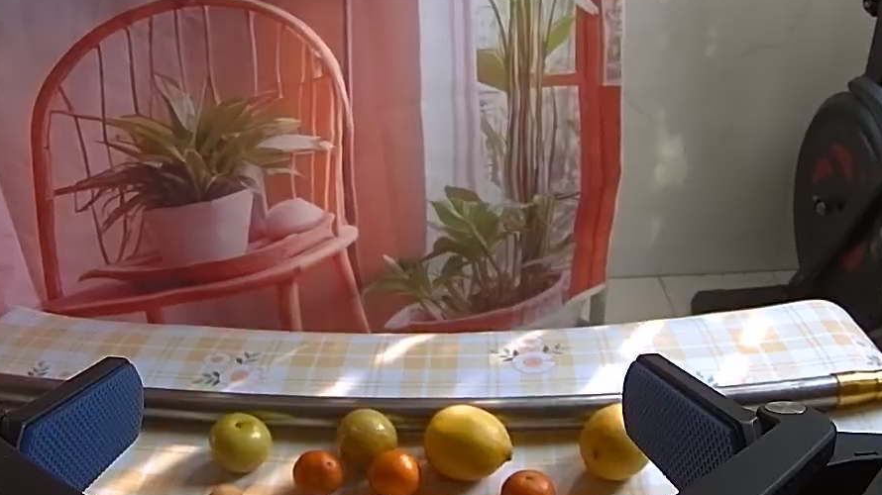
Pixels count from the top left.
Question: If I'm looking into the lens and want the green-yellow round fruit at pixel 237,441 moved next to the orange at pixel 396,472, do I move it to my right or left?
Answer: Left

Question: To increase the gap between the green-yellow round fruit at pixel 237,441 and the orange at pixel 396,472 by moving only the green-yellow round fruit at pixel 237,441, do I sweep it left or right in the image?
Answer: Left

